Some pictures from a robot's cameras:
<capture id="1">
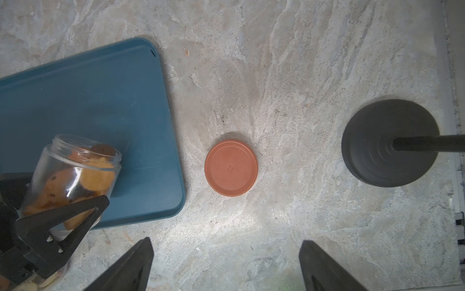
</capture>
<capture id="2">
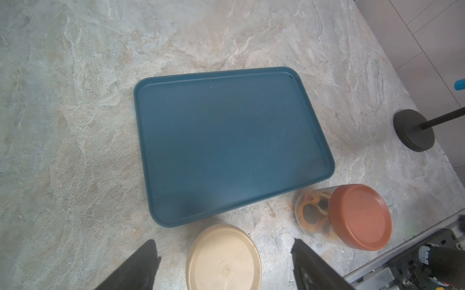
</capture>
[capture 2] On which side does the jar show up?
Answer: right
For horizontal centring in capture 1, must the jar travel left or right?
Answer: right
